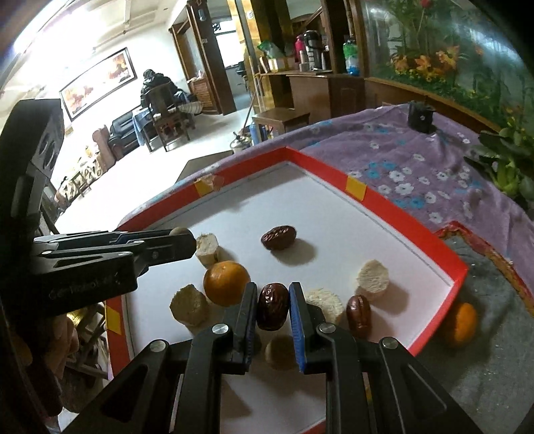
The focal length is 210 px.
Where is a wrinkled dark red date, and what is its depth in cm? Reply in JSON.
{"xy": [272, 306], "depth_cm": 10.3}
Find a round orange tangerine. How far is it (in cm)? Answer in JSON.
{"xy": [226, 283], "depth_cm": 12.9}
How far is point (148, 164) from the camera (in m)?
2.41
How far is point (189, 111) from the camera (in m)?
2.49
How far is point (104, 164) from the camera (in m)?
2.85
